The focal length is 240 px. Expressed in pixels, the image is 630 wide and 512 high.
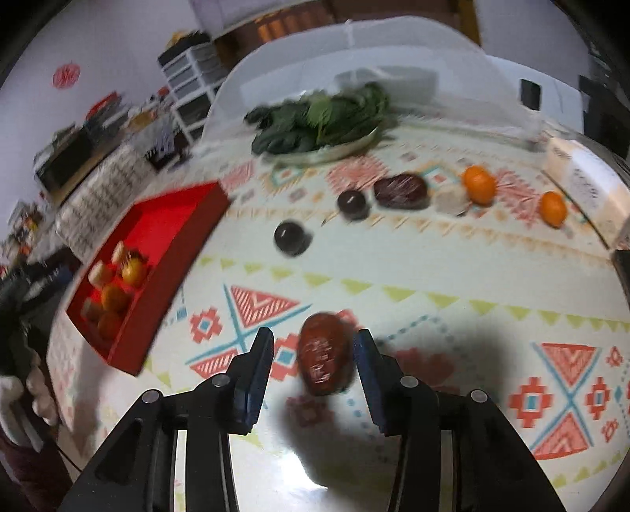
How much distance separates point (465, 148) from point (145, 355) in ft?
1.436

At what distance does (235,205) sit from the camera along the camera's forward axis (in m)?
0.279

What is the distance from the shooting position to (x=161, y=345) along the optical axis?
18.3cm

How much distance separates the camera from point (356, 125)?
24.5cm

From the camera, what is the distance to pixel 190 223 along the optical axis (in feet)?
0.751

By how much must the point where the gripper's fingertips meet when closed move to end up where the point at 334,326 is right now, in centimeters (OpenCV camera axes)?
(1.2, -0.6, 0.5)

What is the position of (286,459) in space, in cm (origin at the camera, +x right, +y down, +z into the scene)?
(-1.4, 11.0, 11.0)

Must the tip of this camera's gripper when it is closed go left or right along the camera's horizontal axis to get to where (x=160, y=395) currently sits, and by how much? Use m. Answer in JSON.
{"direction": "left", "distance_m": 0.055}

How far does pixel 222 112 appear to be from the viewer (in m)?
0.430

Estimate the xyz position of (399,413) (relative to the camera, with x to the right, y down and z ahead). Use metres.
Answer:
(0.029, 0.047, 0.067)

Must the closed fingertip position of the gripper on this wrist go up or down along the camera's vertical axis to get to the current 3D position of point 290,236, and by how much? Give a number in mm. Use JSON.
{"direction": "up", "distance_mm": 64}

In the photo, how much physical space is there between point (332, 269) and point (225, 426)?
0.139 meters

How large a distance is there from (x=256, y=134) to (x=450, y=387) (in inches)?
20.15

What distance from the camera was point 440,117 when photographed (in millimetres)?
271

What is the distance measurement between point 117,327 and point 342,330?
0.238m

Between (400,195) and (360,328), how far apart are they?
4.46 inches

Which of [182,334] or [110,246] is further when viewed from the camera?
[110,246]

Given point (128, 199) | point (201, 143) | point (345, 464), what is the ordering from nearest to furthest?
point (345, 464) → point (201, 143) → point (128, 199)

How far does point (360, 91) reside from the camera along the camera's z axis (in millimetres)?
262

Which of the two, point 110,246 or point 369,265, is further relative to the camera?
point 110,246

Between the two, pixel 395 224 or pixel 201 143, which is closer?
pixel 395 224

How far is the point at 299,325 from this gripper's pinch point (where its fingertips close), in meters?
0.035

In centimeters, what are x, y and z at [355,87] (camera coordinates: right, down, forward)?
(6.5, -26.7, 27.2)

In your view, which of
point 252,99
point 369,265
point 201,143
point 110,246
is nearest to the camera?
point 369,265

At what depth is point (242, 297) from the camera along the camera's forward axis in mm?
191

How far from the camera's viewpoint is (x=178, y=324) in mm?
192

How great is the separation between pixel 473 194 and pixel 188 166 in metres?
0.535
